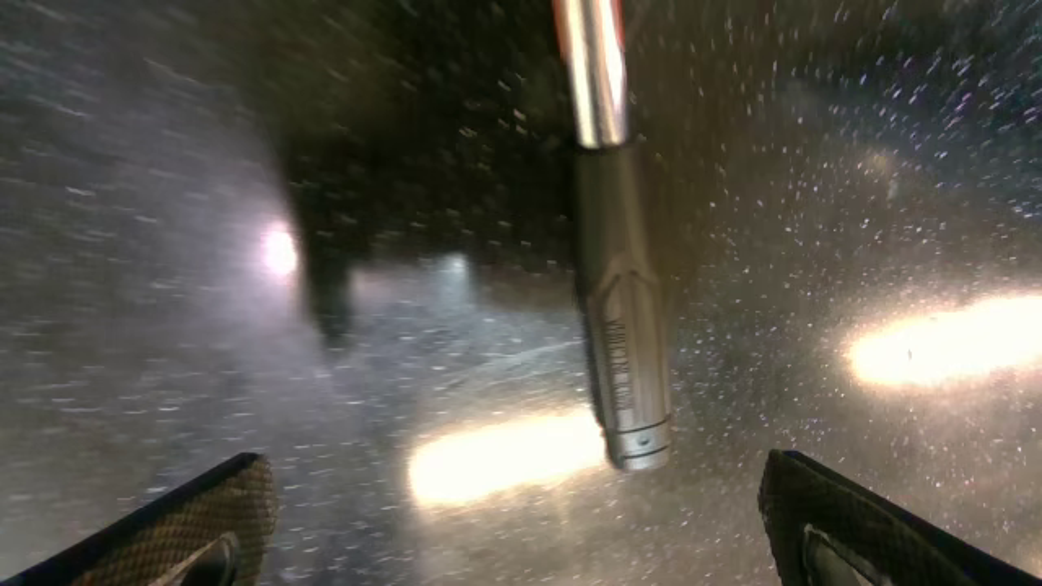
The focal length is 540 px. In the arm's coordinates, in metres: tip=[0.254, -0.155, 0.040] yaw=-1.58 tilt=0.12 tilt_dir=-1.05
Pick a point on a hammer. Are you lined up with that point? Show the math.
Hammer: pixel (619, 310)
Spot straight below the gripper: (506, 350)
Error right in the picture ≈ 0.026 m
Error up in the picture ≈ 0.013 m
Picture right, in the arm's axes = (cos(yaw), sin(yaw)) = (cos(-1.58), sin(-1.58)) = (-0.009, -1.000)
Picture up, in the arm's axes = (-sin(yaw), cos(yaw)) = (1.000, -0.009)
Move = error right × picture right + error up × picture up = 0.026 × (-0.009, -1.000) + 0.013 × (1.000, -0.009) = (0.013, -0.026) m
Target = tip + move = (0.254, -0.155) + (0.013, -0.026) = (0.267, -0.181) m
Length of the move = √(0.013² + (-0.026)²) = 0.029 m
Lined up (within 0.02 m)? 0.029 ≥ 0.02, so no
